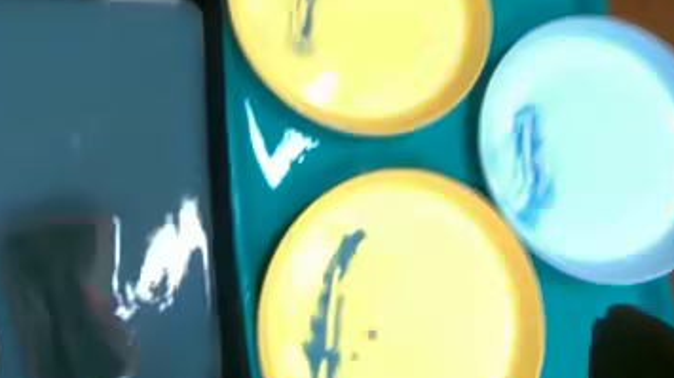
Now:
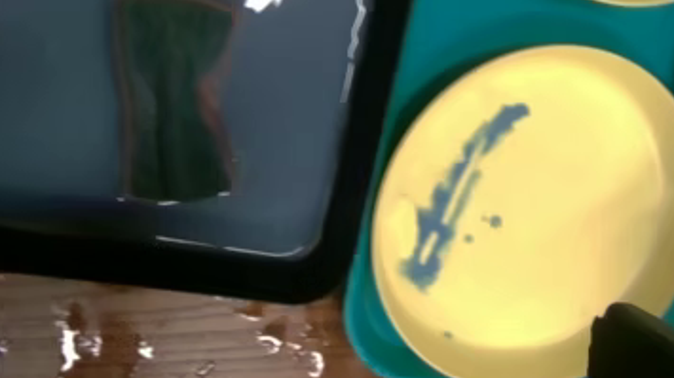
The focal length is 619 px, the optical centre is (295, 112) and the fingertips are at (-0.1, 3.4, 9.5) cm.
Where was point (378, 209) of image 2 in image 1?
[265, 353]
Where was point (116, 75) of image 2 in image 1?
[11, 300]
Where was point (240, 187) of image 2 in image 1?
[138, 366]
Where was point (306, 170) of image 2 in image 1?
[192, 335]
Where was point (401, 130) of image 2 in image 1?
[261, 278]
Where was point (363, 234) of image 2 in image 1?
out of view
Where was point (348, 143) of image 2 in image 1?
[219, 302]
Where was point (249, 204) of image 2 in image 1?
out of view
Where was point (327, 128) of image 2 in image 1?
[200, 294]
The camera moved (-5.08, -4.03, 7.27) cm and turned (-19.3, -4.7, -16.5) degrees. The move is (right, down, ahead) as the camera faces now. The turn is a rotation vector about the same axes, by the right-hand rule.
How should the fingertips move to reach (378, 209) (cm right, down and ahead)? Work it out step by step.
In image 1: (265, 353)
Lens distortion: small
Without the rotation = (265, 353) rotated by (19.3, 4.7, 16.5) degrees = (282, 126)
Parallax in x = 282 − 378 = -96 px
Pixels from centre = 282 − 295 = -13 px
Depth = (focal length × move right − pixels from centre × move ahead) / parallax = (619 × (-5.08) − (-13) × 7.27) / (-96) = (-3144.52 − (-94.51)) / (-96) = -3050.01 / (-96) = 31.8 cm
Right of the camera = (x − centre x) × depth / focal length = (378 − 295) × 31.8 / 619 = 4.3 cm
Down from the camera = (y − centre y) × depth / focal length = (209 − 112) × 31.8 / 619 = 5.0 cm
Offset = (right, down, depth) − fingertips = (4.3, 5.0, 31.8) − (-0.1, 3.4, 9.5) = (4.4, 1.6, 22.3) cm
Would closing now pinch that exact spot? no
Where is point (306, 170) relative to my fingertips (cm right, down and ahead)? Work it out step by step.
In image 1: (192, 335)
Lens distortion: small
Without the rotation = (192, 335) rotated by (19.3, 4.7, 16.5) degrees = (221, 91)
Parallax in x = 221 − 306 = -85 px
Pixels from centre = 221 − 295 = -74 px
Depth = (focal length × move right − pixels from centre × move ahead) / parallax = (619 × (-5.08) − (-74) × 7.27) / (-85) = (-3144.52 − (-537.98)) / (-85) = -2606.54 / (-85) = 30.7 cm
Right of the camera = (x − centre x) × depth / focal length = (306 − 295) × 30.7 / 619 = 0.5 cm
Down from the camera = (y − centre y) × depth / focal length = (170 − 112) × 30.7 / 619 = 2.9 cm
Offset = (right, down, depth) − fingertips = (0.5, 2.9, 30.7) − (-0.1, 3.4, 9.5) = (0.6, -0.5, 21.2) cm
Would closing now pinch that exact spot? no
